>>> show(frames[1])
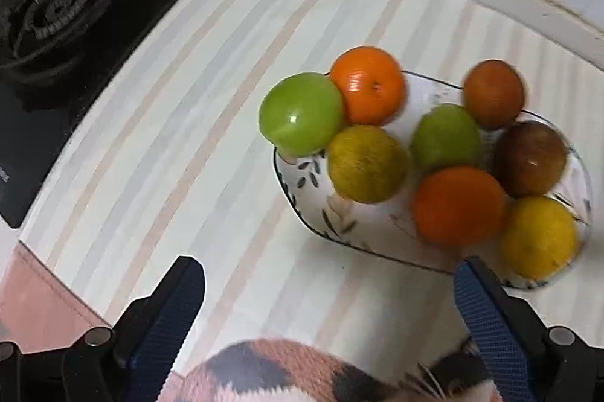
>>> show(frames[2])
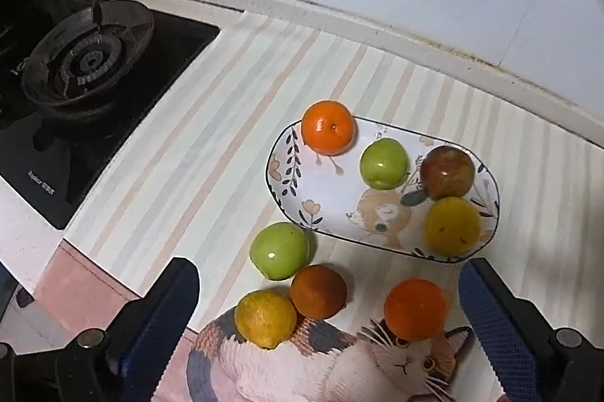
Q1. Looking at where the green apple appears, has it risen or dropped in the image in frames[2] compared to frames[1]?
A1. Dropped.

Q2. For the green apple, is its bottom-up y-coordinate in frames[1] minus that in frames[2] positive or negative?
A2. Positive.

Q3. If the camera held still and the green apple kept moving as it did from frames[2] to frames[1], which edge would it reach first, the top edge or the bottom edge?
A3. The top edge.

